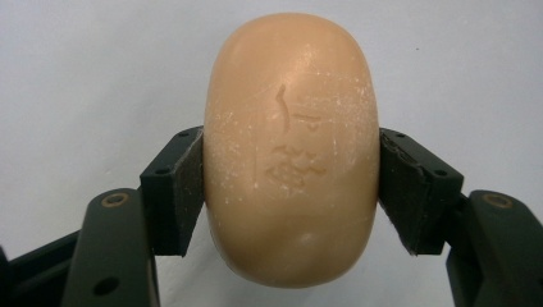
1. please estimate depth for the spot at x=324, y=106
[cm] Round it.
8
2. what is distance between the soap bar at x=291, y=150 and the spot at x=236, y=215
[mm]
26
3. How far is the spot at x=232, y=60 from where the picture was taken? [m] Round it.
0.09
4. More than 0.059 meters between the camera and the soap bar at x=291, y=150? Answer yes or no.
Yes
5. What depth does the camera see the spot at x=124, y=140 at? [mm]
153
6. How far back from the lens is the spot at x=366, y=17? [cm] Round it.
17
